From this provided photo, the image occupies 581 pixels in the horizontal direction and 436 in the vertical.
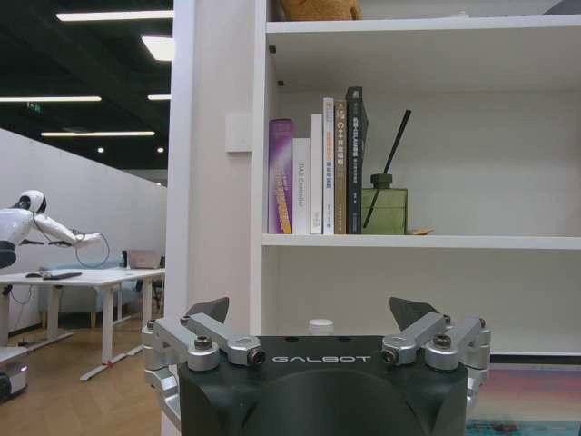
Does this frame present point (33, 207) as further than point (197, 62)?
Yes

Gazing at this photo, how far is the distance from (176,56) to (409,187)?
0.62 m

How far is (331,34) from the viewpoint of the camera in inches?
22.82

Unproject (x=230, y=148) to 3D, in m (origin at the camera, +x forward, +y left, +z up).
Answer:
(0.823, 0.141, 0.169)

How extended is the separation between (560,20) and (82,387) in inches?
122.15

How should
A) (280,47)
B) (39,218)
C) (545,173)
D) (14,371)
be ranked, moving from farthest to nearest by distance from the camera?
(39,218), (14,371), (545,173), (280,47)

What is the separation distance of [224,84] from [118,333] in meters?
3.73

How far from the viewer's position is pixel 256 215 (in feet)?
1.85

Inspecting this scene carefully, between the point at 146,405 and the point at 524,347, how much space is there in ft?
7.44

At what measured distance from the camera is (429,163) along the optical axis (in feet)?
2.57

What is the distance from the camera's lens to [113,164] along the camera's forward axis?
6451mm

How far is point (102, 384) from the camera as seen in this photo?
100.90 inches

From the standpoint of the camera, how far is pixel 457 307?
767 millimetres

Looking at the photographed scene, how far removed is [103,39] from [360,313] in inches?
228.06

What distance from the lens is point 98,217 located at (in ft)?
16.20

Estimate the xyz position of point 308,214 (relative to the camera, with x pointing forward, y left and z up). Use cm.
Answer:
(61.6, -2.9, 1.2)

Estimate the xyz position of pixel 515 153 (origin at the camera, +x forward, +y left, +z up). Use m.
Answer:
(0.773, -0.488, 0.148)

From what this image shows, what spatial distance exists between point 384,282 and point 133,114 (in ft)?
21.35

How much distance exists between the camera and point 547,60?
643 millimetres

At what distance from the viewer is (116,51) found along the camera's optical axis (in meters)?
5.32

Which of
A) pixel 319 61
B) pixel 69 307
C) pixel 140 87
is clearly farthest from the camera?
pixel 140 87

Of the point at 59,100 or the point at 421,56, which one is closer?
the point at 421,56

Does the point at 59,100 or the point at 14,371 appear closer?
the point at 14,371
